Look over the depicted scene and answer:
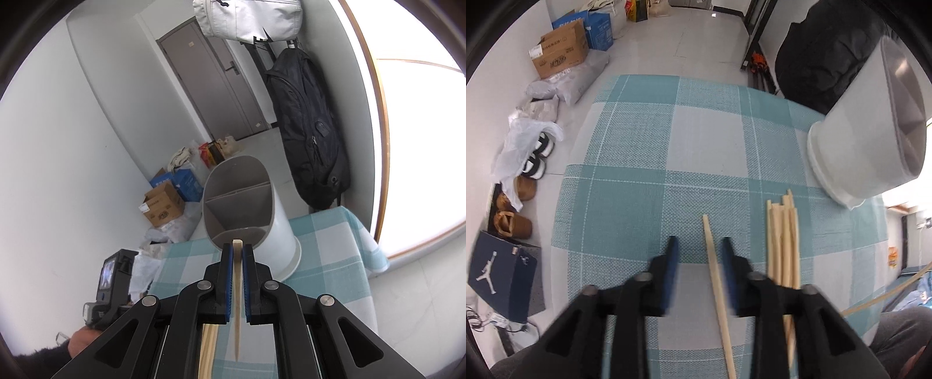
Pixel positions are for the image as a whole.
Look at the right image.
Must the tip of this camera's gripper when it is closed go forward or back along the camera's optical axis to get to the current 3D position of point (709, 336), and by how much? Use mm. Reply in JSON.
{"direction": "back", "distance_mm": 21}

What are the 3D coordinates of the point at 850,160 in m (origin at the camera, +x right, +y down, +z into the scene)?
(0.132, -0.034, 0.112)

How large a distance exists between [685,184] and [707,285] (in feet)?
0.258

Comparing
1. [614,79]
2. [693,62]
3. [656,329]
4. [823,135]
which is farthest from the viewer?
[693,62]

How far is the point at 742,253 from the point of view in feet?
0.435

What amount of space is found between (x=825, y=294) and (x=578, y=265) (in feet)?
0.752

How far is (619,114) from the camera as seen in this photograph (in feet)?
0.484

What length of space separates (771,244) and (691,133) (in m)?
0.119

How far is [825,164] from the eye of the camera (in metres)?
0.144

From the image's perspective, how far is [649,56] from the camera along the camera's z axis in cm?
74.4

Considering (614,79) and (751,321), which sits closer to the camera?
(751,321)

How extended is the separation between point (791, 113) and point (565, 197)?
0.260 metres

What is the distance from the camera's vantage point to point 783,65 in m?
0.368

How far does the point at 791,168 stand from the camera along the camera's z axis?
163 millimetres

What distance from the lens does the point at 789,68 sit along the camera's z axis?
1.102 ft

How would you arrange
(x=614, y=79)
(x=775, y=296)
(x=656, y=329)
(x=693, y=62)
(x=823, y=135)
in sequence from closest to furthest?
(x=775, y=296) → (x=656, y=329) → (x=823, y=135) → (x=614, y=79) → (x=693, y=62)

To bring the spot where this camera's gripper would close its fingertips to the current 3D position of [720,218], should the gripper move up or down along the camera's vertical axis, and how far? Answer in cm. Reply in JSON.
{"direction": "up", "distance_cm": 2.0}

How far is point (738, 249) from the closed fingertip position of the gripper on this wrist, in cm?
3.2

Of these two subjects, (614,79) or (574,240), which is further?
(614,79)

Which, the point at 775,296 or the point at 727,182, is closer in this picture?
the point at 775,296

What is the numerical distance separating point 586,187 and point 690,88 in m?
0.146

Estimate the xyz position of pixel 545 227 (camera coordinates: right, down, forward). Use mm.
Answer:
(-554, 100, 468)

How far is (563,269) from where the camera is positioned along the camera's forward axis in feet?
0.340

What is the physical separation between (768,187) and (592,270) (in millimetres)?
162

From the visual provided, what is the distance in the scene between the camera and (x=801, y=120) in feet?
0.614

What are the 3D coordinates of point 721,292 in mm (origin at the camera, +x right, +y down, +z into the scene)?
(17, 71, 122)

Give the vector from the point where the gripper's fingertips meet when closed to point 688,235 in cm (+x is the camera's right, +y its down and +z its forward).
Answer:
(-0.7, -0.8, 0.0)
